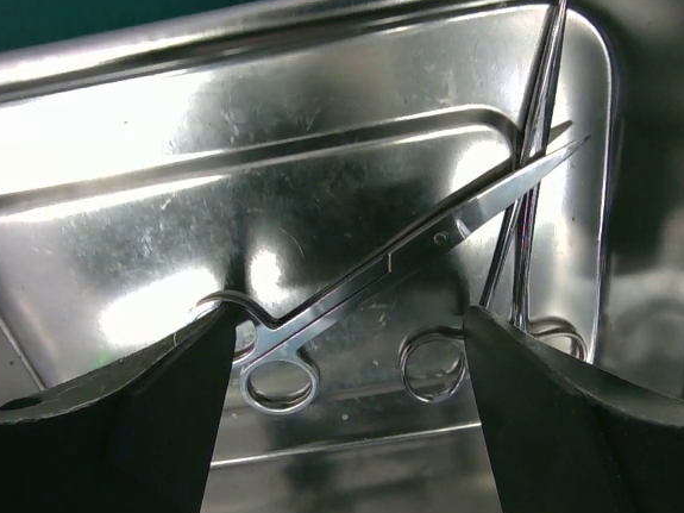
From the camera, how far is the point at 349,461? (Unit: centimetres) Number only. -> 18.2
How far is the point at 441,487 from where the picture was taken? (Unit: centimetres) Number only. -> 17.3
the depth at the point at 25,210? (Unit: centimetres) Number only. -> 14.2
